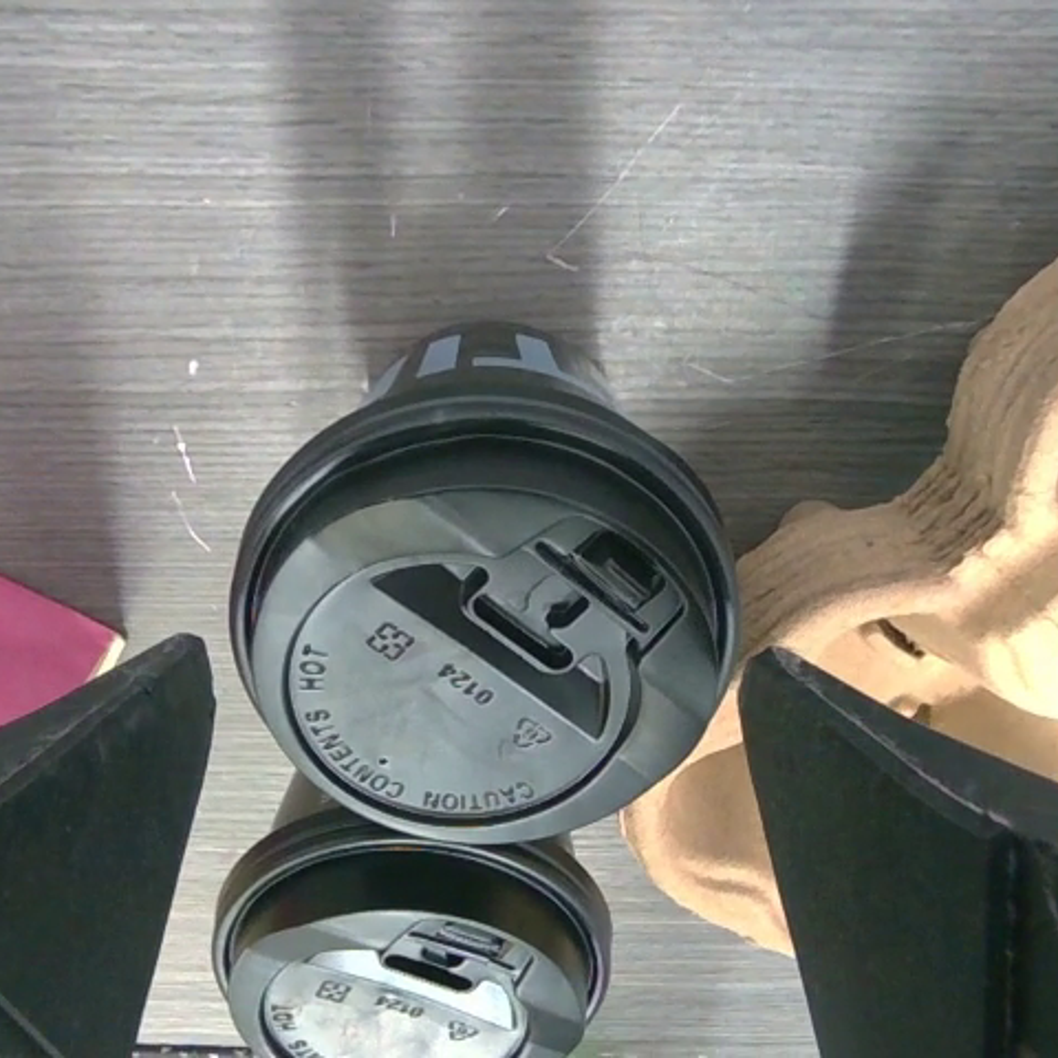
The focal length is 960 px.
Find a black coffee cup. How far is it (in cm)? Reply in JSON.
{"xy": [488, 583], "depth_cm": 13.7}
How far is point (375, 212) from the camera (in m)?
0.222
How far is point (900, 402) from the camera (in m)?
0.245
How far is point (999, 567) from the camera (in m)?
0.190
